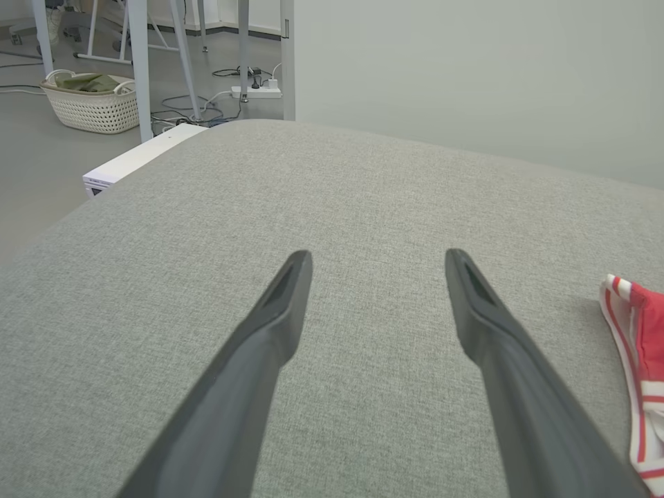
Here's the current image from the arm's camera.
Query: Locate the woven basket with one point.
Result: (93,107)
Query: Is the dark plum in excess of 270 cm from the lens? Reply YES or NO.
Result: I can't answer that: there isn't a dark plum in the photo.
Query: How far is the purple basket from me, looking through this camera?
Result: I don't see any purple basket in this image.
